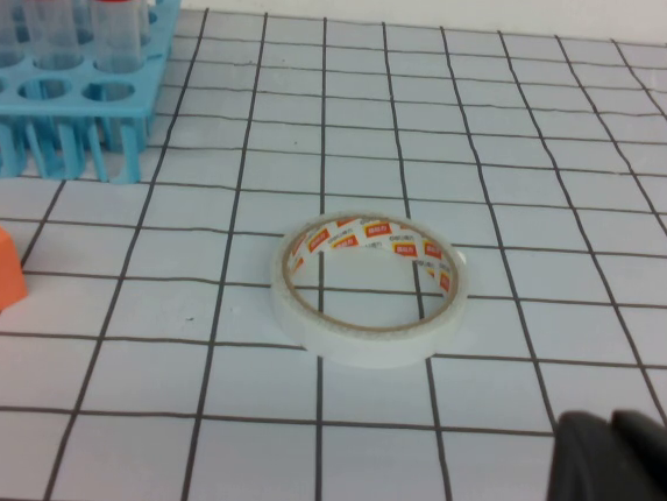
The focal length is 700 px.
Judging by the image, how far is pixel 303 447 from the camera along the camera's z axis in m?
0.269

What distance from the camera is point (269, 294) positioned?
0.327 meters

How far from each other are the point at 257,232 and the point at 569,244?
0.544 feet

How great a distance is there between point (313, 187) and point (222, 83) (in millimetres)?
124

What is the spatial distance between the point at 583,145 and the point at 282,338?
0.257m

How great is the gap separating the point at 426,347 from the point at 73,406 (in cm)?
14.6

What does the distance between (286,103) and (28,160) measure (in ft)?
0.529

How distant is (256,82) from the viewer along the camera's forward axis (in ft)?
1.558

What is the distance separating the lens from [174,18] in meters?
0.427

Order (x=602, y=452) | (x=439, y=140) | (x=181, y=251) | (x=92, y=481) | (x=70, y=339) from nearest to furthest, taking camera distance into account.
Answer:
(x=602, y=452) < (x=92, y=481) < (x=70, y=339) < (x=181, y=251) < (x=439, y=140)

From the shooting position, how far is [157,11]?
43.2 centimetres

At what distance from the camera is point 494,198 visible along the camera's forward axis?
1.321ft

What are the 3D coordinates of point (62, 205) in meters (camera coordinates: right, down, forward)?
(-0.140, -0.023, 0.363)

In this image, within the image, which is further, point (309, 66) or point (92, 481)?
point (309, 66)

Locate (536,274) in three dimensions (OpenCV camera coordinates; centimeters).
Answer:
(10.2, 1.2, 35.8)

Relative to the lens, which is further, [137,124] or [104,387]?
[137,124]

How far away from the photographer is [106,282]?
0.324 meters

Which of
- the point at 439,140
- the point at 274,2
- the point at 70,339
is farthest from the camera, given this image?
the point at 274,2

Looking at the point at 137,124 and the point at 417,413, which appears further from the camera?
the point at 137,124

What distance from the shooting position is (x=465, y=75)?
510 mm

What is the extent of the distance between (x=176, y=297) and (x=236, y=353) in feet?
0.144

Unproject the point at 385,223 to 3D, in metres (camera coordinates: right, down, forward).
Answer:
(0.026, -0.014, 0.352)

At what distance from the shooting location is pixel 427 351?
1.003ft
